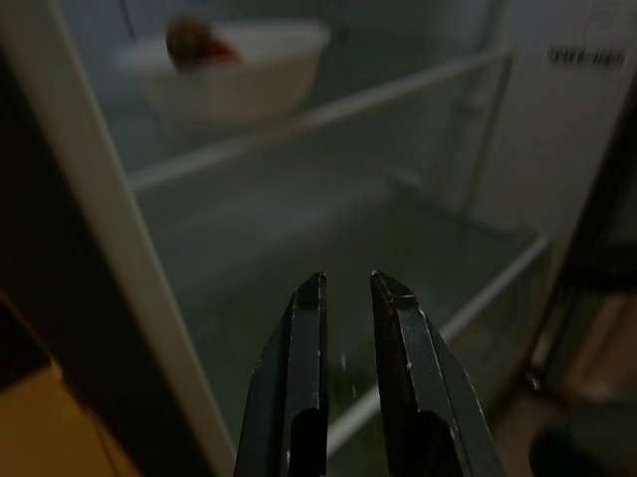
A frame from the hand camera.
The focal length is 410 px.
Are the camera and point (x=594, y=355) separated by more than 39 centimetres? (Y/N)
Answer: Y
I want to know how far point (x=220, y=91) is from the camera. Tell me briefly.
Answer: About 26.5 centimetres from the camera.
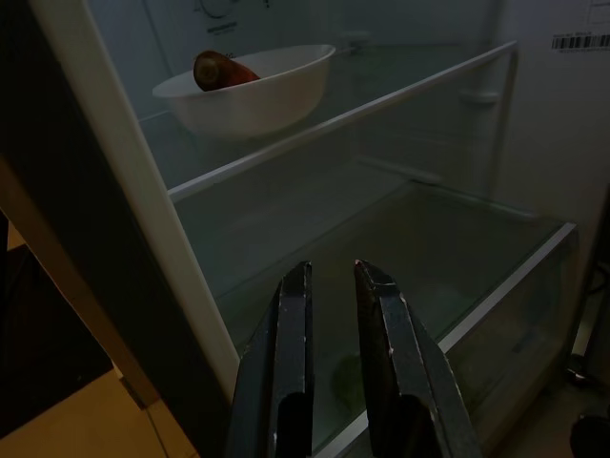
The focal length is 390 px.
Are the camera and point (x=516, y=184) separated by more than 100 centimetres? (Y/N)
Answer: N
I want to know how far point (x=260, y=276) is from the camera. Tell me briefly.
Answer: About 55.0 centimetres from the camera.
